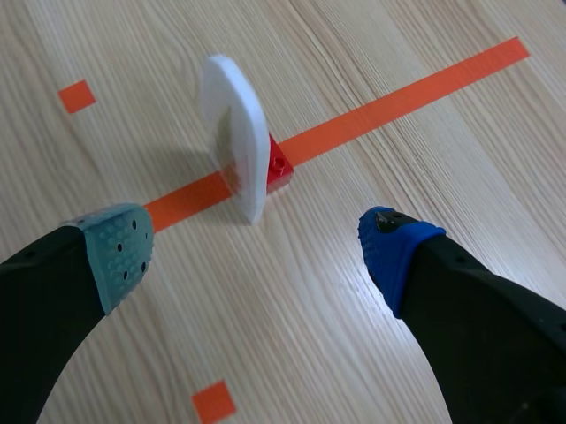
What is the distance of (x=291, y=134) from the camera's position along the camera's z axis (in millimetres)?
241

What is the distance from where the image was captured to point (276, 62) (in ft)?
0.835

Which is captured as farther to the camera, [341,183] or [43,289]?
[341,183]

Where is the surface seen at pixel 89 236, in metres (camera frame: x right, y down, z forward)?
(-0.055, 0.007, 0.096)

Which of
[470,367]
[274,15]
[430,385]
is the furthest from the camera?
[274,15]

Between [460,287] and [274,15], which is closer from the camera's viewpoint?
[460,287]

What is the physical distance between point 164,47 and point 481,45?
0.810ft

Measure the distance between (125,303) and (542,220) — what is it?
0.926 ft

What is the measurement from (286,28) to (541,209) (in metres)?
0.229

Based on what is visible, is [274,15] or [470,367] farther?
[274,15]

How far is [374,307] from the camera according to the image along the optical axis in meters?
0.216

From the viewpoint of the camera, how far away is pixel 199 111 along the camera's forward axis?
9.42 inches

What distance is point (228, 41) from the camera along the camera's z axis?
0.255 metres

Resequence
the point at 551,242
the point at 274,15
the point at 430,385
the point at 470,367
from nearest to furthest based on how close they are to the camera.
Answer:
the point at 470,367
the point at 430,385
the point at 551,242
the point at 274,15

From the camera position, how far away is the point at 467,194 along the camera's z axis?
240mm

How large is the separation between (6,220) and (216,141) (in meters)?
0.138

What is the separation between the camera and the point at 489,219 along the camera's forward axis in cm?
23.7

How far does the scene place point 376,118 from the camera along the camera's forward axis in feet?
0.818

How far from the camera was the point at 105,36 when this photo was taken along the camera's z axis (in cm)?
24.8

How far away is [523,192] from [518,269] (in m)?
0.057

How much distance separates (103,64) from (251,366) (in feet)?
0.748

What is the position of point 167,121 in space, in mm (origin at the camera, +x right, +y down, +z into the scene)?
(-82, -61, 236)

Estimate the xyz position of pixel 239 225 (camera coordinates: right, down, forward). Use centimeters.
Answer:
(-3.1, 1.0, 22.2)
